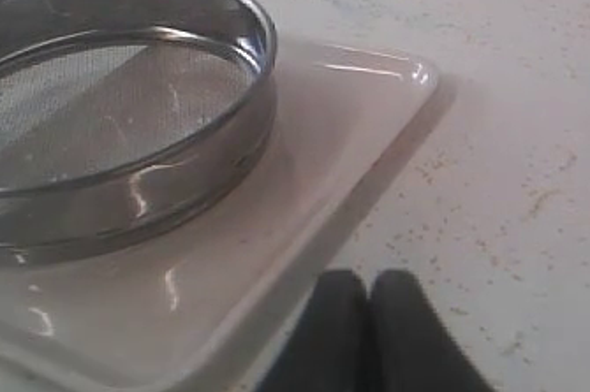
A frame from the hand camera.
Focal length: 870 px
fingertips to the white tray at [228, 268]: 27 centimetres
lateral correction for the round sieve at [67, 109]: Left
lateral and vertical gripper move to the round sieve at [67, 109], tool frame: 16 centimetres to the left and 10 centimetres down
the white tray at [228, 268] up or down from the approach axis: Down
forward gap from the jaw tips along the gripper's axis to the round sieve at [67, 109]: 37 centimetres
